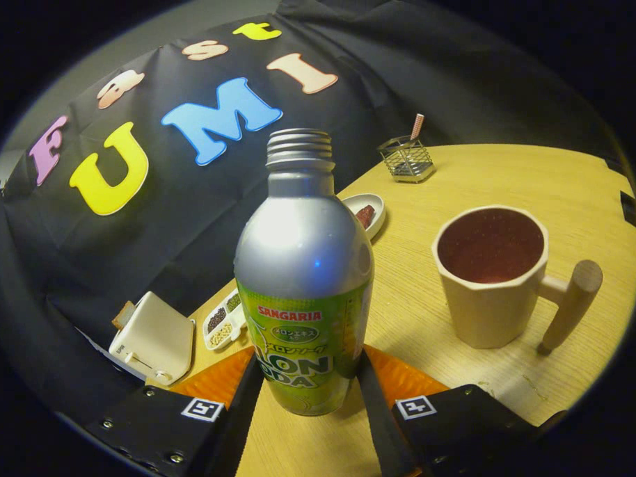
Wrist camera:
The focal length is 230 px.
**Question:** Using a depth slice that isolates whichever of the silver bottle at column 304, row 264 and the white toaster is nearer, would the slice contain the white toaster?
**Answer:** no

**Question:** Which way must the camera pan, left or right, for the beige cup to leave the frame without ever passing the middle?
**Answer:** left

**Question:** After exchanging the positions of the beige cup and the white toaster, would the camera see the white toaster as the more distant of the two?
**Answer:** no

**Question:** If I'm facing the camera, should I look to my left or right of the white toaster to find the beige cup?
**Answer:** left

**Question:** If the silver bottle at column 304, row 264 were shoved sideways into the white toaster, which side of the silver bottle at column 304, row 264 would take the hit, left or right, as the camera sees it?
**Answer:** left

